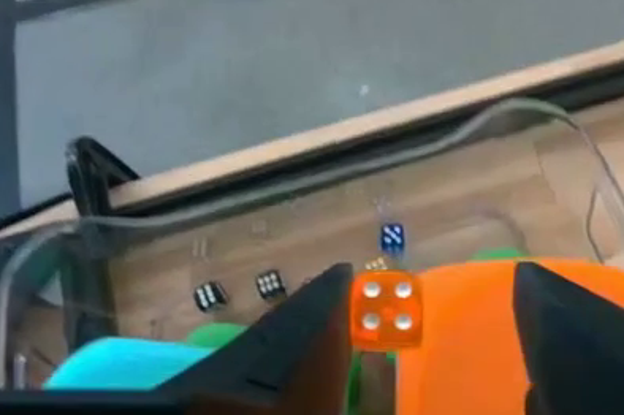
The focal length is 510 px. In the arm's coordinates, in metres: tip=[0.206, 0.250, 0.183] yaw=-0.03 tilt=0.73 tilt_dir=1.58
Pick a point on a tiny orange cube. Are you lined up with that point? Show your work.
Tiny orange cube: at (387, 308)
Spot straight below the gripper: (432, 307)
Offset right in the picture ≈ -0.011 m
Offset up in the picture ≈ -0.007 m
Picture right, in the arm's axes = (cos(yaw), sin(yaw)) = (cos(-0.03), sin(-0.03)) = (1.000, -0.030)
Picture up, in the arm's axes = (-sin(yaw), cos(yaw)) = (0.030, 1.000)
Move = offset right × picture right + offset up × picture up = -0.011 × (1.000, -0.030) + (-0.007) × (0.030, 1.000) = (-0.011, -0.007) m
Goal = tip + move = (0.206, 0.250) + (-0.011, -0.007) = (0.195, 0.243) m
Length of the move = √((-0.011)² + (-0.007)²) = 0.013 m
Lined up (within 0.02 m)? 0.013 < 0.02, so yes
